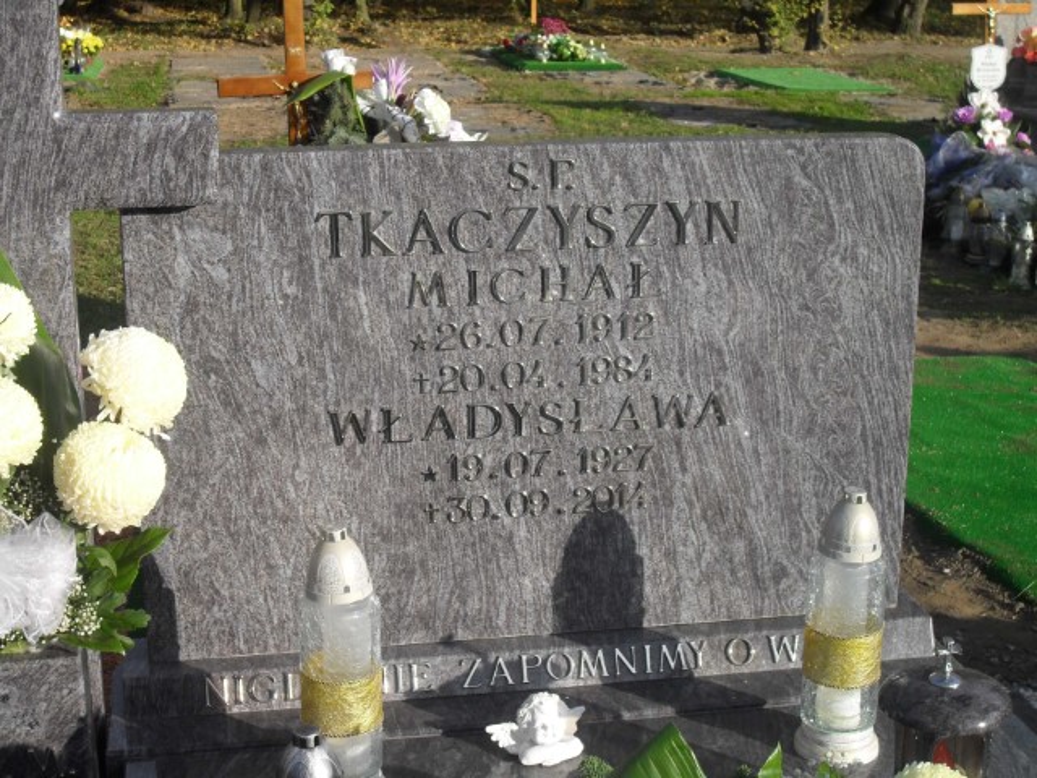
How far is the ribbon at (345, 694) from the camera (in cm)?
204.7
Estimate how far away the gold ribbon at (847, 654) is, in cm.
218.0
